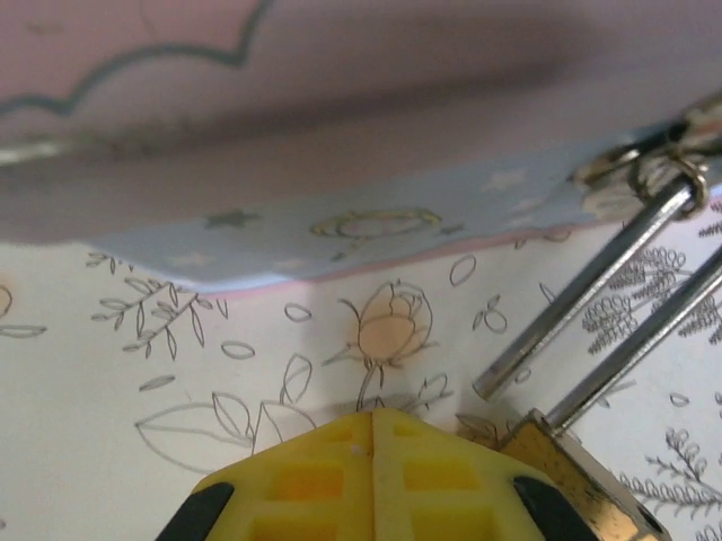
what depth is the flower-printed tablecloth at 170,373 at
3.8 inches, roughly.
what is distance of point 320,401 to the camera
Estimated at 3.8 inches.
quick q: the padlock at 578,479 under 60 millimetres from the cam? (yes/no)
No
